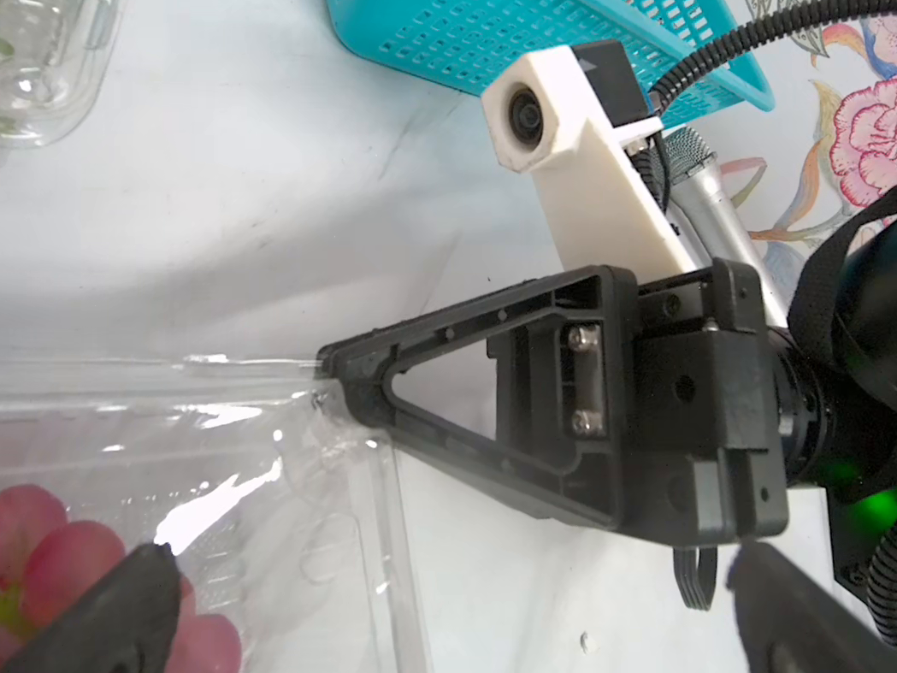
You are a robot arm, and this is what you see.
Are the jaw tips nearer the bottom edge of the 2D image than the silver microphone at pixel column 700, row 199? yes
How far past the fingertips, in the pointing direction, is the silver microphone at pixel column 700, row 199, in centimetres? 36.7 cm
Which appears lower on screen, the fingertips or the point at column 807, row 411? the fingertips
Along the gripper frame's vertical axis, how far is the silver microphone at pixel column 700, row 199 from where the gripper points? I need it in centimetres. 8.4 cm down
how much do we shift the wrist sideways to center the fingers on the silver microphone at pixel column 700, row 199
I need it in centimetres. 19.5 cm right
